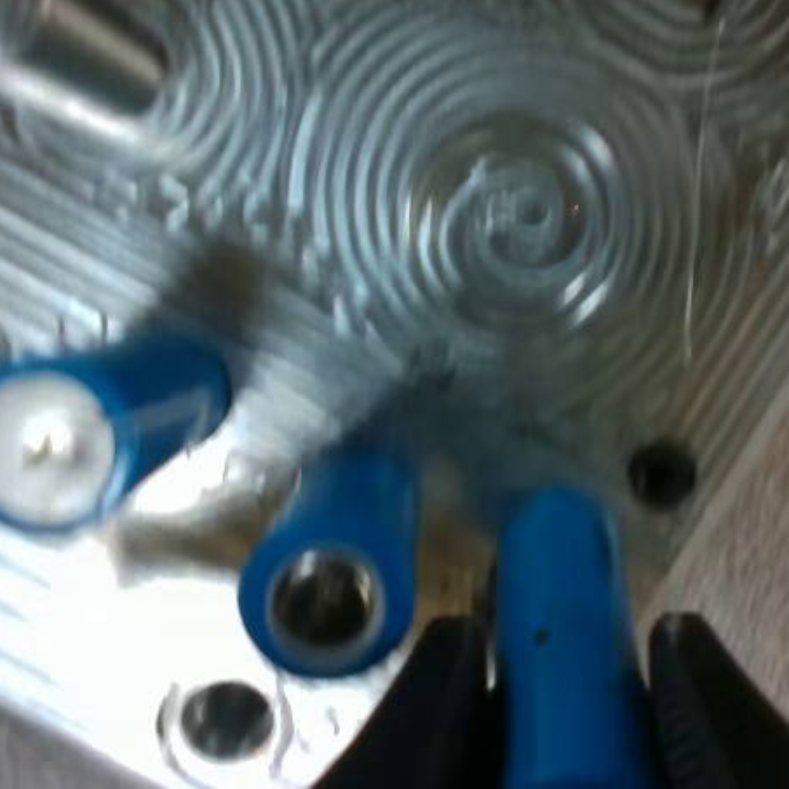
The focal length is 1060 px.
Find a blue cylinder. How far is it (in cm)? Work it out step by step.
Position in the image: (56, 436)
Opposite edges: (76, 354), (111, 510)
Apparent span = √((111 - 76)² + (510 - 354)²) = 160 px
Actual span ≈ 1.6 cm
Depth = focal length × actual span / apparent span = 1060 × 1.6 / 160 = 10.6 cm
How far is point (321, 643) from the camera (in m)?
0.110
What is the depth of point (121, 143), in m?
0.149
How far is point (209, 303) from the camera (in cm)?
15.2
